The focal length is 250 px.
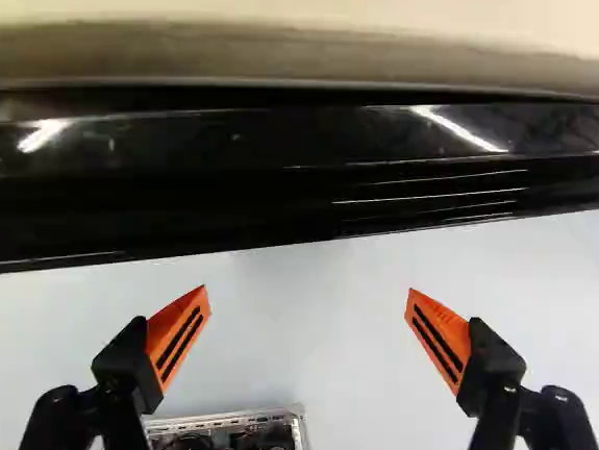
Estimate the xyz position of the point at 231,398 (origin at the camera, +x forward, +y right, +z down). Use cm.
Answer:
(76.9, -21.9, 56.0)

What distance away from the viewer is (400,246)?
894mm

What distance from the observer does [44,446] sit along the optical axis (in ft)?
0.26

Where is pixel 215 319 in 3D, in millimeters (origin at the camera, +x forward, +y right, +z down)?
(788, -271, 304)

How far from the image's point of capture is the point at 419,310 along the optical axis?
15.5cm

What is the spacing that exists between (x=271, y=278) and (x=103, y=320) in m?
0.51

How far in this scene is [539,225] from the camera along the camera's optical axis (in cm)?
96.8

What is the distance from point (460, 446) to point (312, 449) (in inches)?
22.95

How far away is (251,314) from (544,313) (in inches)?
45.82

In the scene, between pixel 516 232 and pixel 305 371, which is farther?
pixel 516 232

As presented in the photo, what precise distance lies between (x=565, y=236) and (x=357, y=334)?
97.7 cm

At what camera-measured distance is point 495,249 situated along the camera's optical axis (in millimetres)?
936

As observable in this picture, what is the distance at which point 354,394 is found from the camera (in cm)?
81.5

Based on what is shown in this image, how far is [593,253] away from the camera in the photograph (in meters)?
0.98

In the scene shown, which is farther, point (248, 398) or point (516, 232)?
point (516, 232)

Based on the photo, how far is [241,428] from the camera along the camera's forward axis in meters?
0.72

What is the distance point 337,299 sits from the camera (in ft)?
2.77

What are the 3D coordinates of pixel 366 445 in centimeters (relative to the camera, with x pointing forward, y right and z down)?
(79.9, 23.2, 77.0)

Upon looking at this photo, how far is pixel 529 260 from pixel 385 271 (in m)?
0.62

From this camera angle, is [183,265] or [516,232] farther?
[516,232]

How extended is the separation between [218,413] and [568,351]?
139.6 cm
